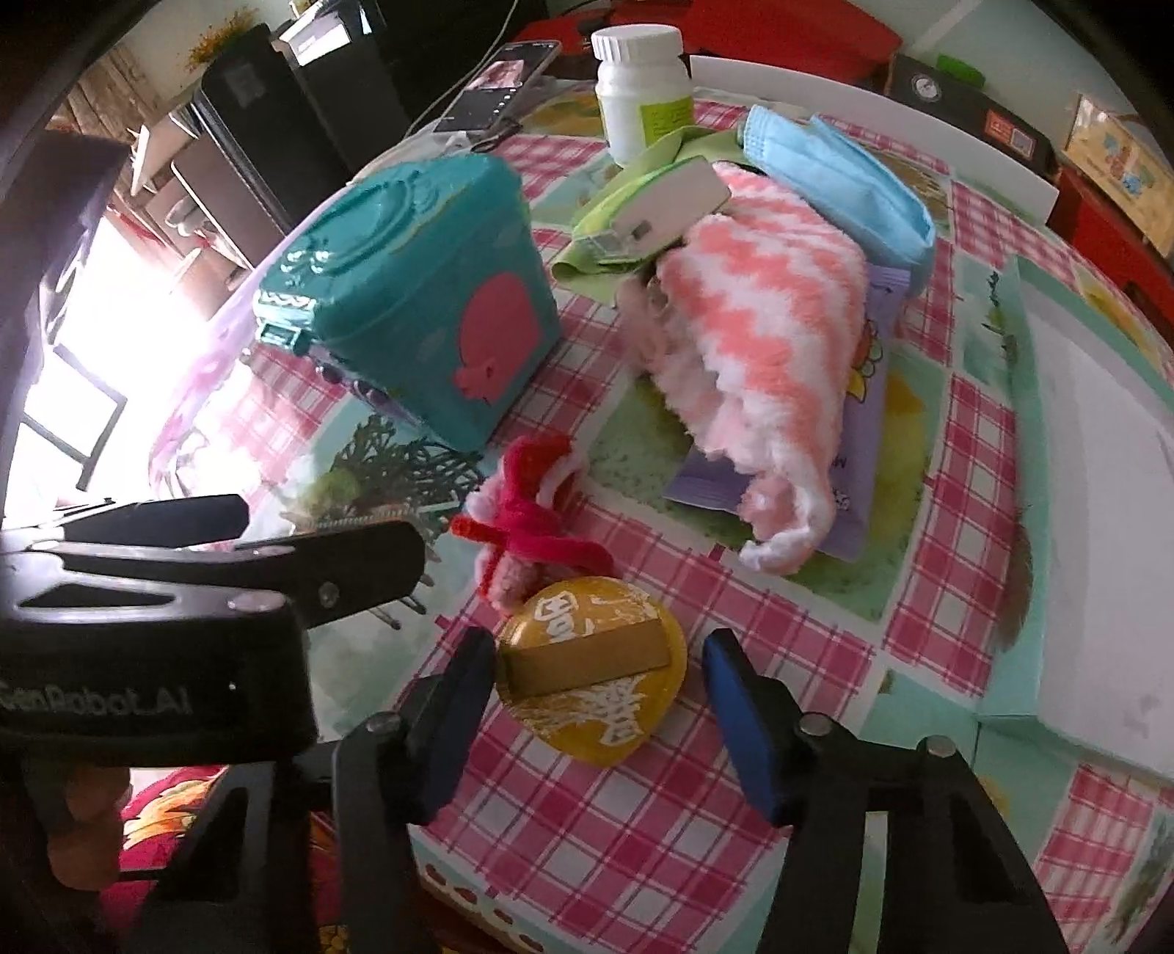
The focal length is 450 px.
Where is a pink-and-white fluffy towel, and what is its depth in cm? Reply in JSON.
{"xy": [748, 323], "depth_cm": 9.4}
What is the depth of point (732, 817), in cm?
10.5
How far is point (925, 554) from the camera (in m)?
0.12
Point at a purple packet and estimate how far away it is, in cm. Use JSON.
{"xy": [711, 485], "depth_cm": 13.5}
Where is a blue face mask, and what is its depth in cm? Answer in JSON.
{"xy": [821, 164], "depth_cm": 11.2}
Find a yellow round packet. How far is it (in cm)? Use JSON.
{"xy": [585, 630], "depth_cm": 11.5}
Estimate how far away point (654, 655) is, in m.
0.11
